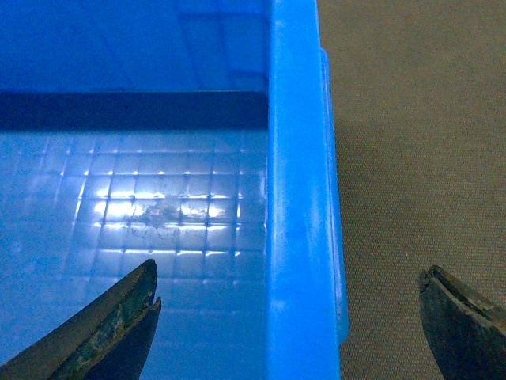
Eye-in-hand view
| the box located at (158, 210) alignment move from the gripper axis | left 9.1 centimeters, down 6.6 centimeters |
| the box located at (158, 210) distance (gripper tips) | 17.5 centimeters |
